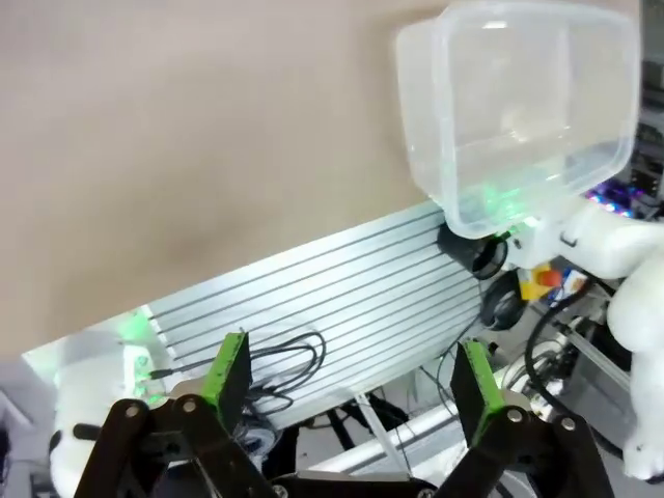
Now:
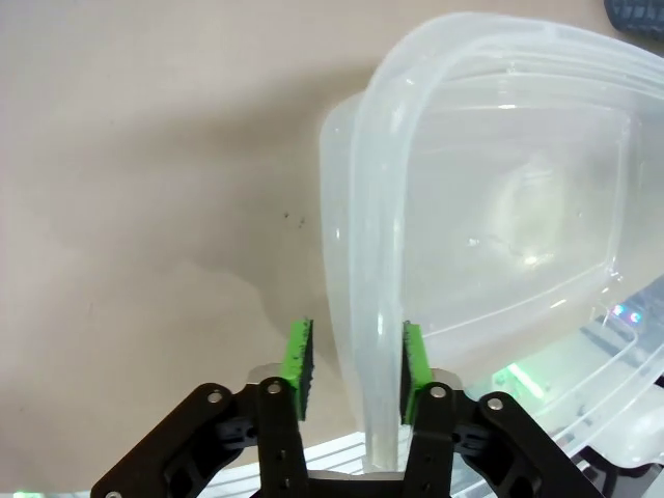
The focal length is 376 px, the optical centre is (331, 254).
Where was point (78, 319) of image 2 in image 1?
[278, 121]
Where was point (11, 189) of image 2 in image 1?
[247, 51]
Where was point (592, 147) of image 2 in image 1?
[538, 41]
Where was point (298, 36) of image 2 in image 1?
out of view
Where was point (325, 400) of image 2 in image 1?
[402, 177]
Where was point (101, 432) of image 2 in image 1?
[275, 202]
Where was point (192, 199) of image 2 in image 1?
[343, 58]
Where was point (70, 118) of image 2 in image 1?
[283, 18]
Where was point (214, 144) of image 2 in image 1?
[352, 34]
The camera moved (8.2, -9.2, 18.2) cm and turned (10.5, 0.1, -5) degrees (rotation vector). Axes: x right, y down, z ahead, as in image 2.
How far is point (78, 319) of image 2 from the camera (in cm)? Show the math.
Same point in image 1: (278, 121)
Lens distortion: too large to triangulate
Estimated depth ≈ 15.0 cm
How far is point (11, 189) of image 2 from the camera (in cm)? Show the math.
Same point in image 1: (247, 51)
Lens distortion: too large to triangulate
Estimated depth ≈ 12.0 cm
